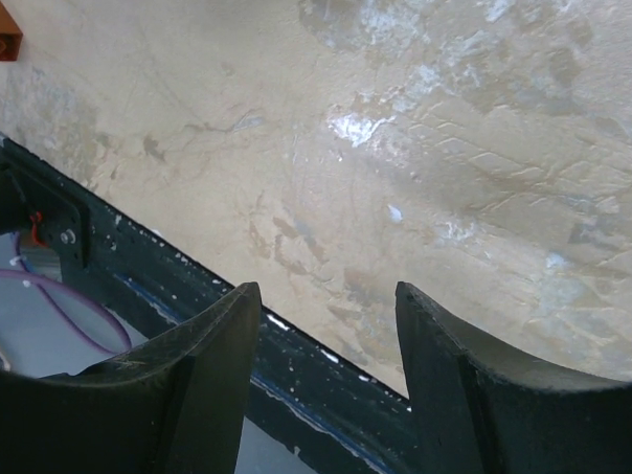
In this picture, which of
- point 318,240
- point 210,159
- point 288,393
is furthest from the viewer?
point 288,393

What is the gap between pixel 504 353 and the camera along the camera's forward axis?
0.081m

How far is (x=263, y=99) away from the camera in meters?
0.229

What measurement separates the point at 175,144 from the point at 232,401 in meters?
0.212

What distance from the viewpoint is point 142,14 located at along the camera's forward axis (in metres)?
0.255

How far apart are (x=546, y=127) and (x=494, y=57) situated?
3.5 centimetres

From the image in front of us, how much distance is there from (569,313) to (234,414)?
152 millimetres

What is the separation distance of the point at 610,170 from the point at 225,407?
6.30 inches

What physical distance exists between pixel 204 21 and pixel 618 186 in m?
0.220

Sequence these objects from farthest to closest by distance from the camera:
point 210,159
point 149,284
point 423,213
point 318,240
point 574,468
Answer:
point 149,284, point 210,159, point 318,240, point 423,213, point 574,468

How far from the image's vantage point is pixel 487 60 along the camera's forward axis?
163 millimetres

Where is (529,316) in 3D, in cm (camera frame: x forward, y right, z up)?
(19.0, 10.1, -3.8)

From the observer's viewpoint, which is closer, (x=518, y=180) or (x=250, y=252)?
(x=518, y=180)

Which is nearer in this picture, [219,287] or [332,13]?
[332,13]

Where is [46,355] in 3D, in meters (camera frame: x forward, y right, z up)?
(0.540, -0.352, -0.154)

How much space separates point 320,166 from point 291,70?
0.051 meters

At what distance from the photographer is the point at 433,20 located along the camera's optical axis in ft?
0.555

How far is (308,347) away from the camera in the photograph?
276 millimetres

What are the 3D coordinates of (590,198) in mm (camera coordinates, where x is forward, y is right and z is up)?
(160, 110, 16)

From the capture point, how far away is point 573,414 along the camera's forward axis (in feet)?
0.148

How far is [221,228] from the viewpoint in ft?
0.933

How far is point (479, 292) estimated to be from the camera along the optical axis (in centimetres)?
19.9

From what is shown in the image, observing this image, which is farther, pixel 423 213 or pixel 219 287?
pixel 219 287
